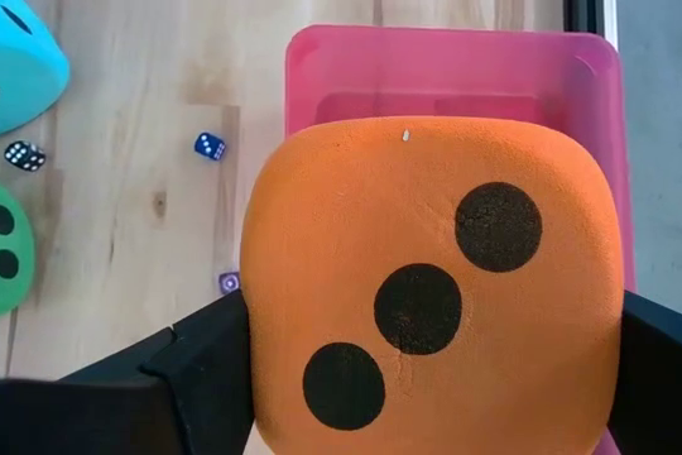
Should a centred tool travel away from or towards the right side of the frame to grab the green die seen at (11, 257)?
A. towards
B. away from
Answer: B
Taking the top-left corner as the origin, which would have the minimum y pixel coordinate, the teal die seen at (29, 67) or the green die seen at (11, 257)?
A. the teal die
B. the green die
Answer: A
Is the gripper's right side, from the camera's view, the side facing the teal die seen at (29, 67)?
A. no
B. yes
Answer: A
